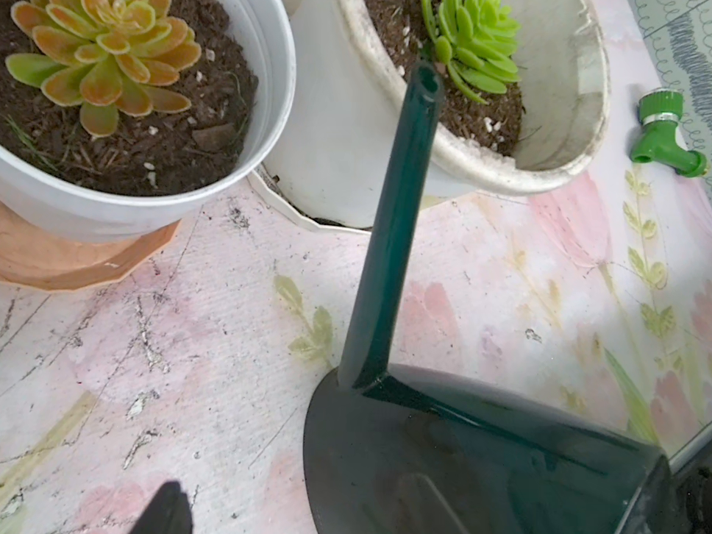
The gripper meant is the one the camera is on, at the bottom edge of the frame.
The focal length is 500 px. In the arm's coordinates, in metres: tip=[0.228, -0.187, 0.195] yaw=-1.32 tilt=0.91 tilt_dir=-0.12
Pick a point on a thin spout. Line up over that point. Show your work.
Thin spout: at (418, 122)
Spot straight below the gripper: (143, 455)
Offset right in the picture ~ 0.057 m
Offset up in the picture ~ 0.106 m
Picture right, in the arm's axes = (cos(yaw), sin(yaw)) = (cos(-1.32), sin(-1.32)) = (0.248, -0.969)
Picture up, in the arm's axes = (-sin(yaw), cos(yaw)) = (0.969, 0.248)
Move = offset right * picture right + offset up * picture up = 0.057 * (0.248, -0.969) + 0.106 * (0.969, 0.248) = (0.117, -0.029) m
Goal = tip + move = (0.228, -0.187) + (0.117, -0.029) = (0.345, -0.216) m
Length of the move = sqrt(0.117**2 + (-0.029)**2) = 0.121 m
Lined up to begin with (within 0.02 m)? 0.121 >= 0.02, so no
